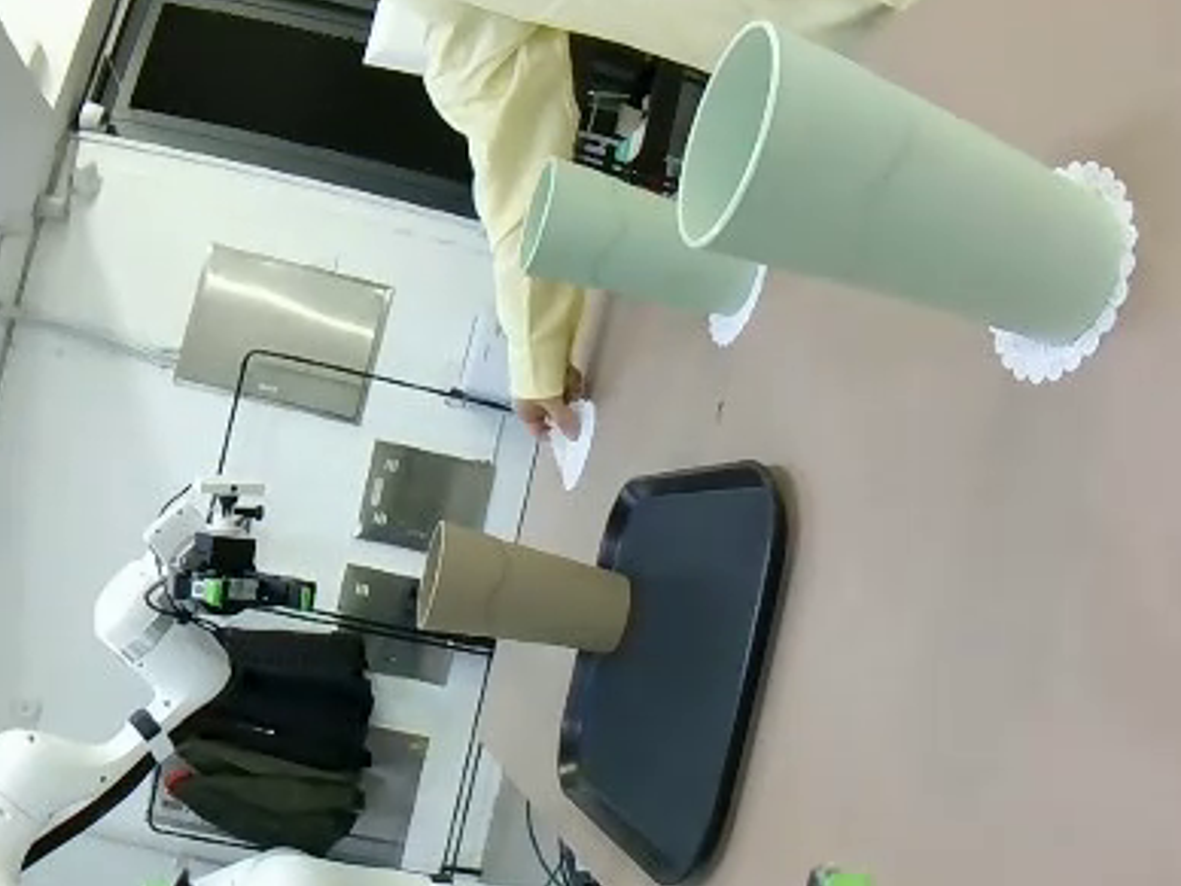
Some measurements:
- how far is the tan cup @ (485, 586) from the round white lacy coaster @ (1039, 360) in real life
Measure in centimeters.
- Approximately 48.8 cm.
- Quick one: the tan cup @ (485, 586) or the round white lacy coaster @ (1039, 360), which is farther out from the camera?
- The tan cup.
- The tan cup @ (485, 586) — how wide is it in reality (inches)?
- Approximately 2.8 in.
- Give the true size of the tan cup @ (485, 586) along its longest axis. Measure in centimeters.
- Approximately 16.2 cm.
